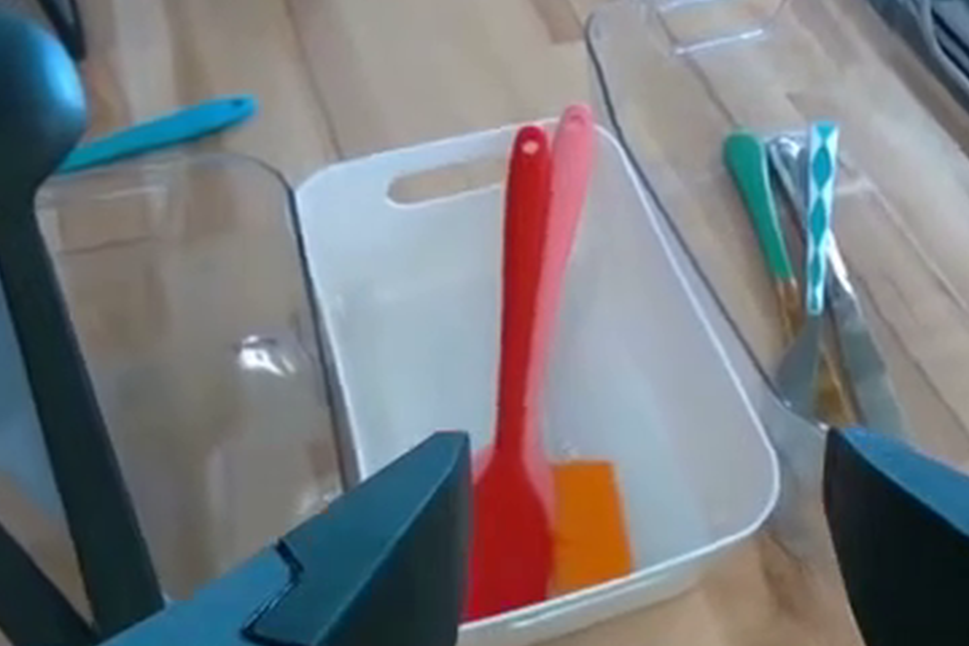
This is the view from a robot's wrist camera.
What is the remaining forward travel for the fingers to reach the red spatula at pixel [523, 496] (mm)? 203 mm.
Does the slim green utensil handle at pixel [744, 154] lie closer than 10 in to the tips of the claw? No.
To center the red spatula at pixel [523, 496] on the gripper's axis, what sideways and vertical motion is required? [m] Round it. 0.03 m to the left, 0.13 m down.
